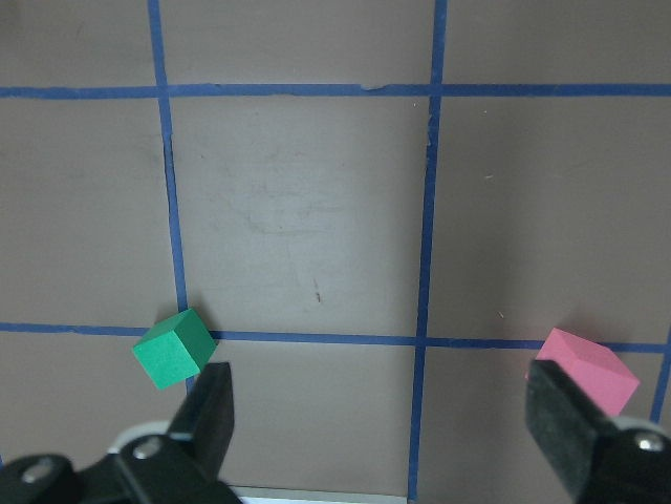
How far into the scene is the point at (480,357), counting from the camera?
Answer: 0.489 metres
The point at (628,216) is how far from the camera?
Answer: 0.438 metres
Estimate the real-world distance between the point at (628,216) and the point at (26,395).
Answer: 0.641 metres
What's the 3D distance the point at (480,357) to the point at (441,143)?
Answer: 0.215 metres
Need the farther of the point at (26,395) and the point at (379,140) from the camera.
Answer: The point at (26,395)
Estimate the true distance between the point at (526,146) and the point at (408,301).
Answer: 0.177 metres
